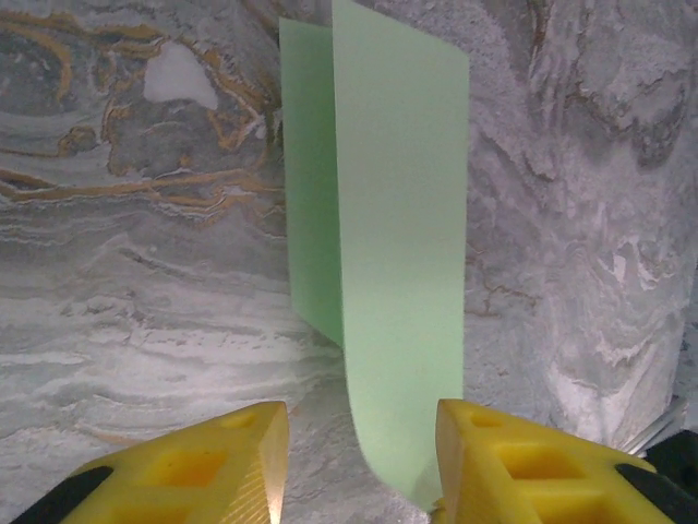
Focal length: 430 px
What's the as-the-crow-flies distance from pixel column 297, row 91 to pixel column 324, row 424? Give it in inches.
about 5.3 inches
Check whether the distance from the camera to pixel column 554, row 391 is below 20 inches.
yes
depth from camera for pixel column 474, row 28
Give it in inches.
about 7.9 inches
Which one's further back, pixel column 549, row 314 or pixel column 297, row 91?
pixel column 549, row 314
